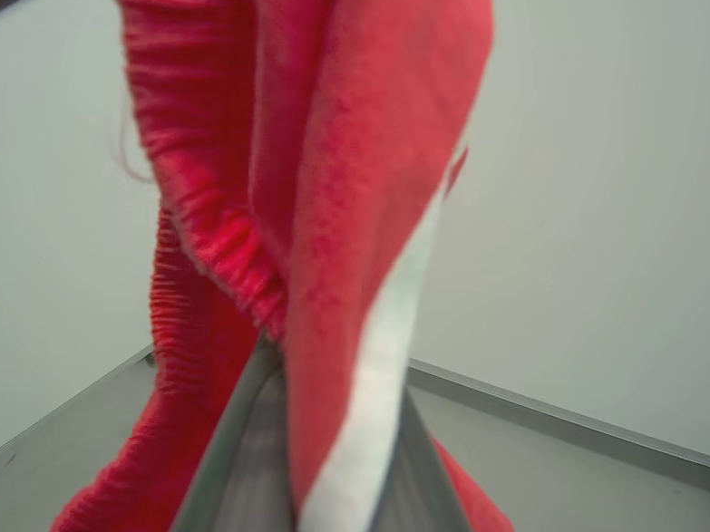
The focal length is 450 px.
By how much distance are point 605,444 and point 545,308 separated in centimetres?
24.6

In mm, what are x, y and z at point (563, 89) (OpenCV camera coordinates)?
(234, -199, 511)

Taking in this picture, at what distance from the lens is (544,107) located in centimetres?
52.7

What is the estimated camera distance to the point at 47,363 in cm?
60.7

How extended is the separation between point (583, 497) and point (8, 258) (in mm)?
828

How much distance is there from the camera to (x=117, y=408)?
0.75 m

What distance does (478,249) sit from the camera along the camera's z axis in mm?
638

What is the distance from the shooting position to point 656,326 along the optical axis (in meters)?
0.58

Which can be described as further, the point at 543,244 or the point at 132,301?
the point at 132,301

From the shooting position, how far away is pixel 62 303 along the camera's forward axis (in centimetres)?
60.7

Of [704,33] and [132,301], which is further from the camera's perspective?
[132,301]

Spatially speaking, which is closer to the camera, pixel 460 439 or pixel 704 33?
pixel 704 33

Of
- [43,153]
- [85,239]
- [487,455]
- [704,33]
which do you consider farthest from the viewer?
[487,455]

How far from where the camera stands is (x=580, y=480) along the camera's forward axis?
26.17 inches

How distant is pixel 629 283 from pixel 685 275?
2.17 inches

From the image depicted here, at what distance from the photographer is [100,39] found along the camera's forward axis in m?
0.56

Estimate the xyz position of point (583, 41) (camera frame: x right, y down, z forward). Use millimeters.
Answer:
(245, -241, 484)

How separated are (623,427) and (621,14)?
1.731ft

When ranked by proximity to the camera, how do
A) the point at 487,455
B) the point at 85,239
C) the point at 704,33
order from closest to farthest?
1. the point at 704,33
2. the point at 85,239
3. the point at 487,455

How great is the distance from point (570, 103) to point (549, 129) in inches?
1.37

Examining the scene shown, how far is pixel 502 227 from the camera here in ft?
2.00

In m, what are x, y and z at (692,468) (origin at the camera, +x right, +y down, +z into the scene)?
(0.468, 0.281, 0.666)

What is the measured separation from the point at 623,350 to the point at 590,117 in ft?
0.99
